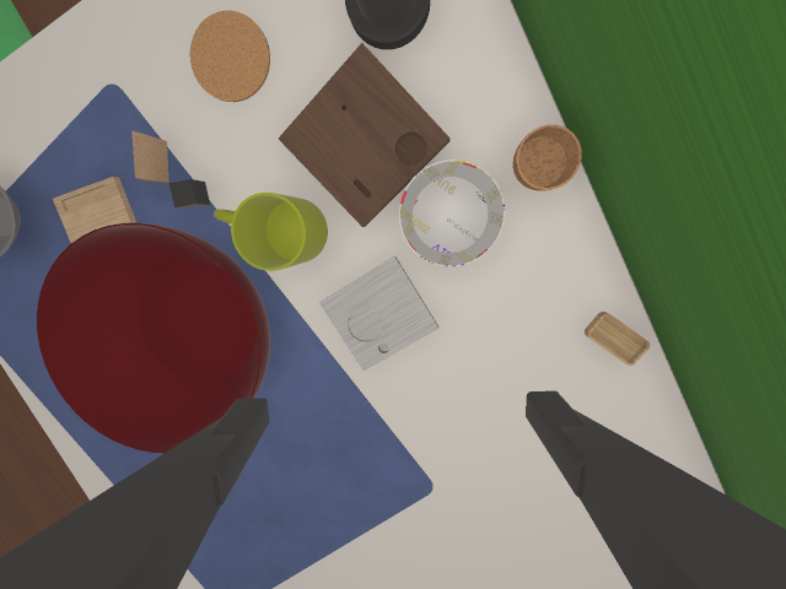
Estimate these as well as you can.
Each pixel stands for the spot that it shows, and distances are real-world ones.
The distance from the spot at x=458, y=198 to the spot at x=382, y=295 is 14.5cm.
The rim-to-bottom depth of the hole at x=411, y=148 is 1.6cm.
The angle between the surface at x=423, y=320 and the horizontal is 1 deg.
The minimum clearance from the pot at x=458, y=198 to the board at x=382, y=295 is 3.2cm.
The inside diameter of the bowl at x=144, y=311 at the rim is 25.3cm.
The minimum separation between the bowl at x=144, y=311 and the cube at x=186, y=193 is 3.5cm.
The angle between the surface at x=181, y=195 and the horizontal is 0 deg.
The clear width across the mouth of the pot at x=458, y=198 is 10.8cm.
